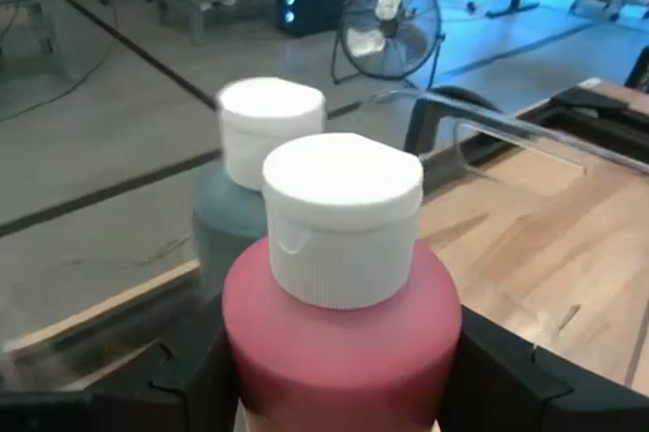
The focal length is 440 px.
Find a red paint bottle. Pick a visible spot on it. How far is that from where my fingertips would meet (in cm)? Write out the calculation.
Where the fingertips would meet: at (342, 303), depth ≈ 11.0 cm
Red paint bottle: at (343, 312), depth ≈ 7.4 cm
Ahead = object depth - fingertip depth = 7.4 - 11.0 = -3.6 cm
Right of the fingertips ≈ -0.3 cm
Down from the fingertips ≈ -0.5 cm
Distance = √(ahead² + right² + down²) = √((-3.6)² + (-0.3)² + (-0.5)²) = 3.6 cm
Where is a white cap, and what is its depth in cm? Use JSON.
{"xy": [343, 189], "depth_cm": 6.6}
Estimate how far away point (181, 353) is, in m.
0.070
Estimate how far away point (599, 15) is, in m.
3.571
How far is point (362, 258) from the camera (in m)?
0.069
